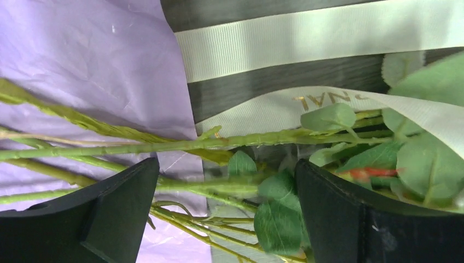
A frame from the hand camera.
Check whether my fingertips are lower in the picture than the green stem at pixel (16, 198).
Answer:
No.
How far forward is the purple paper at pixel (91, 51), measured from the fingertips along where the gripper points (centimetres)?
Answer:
It's 1.0 centimeters.
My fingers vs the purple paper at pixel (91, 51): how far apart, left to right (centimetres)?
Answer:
Just about 5.6 centimeters to the left.
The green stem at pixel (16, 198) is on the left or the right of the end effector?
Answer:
Left for the green stem at pixel (16, 198).
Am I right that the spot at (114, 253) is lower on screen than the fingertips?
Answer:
Yes.
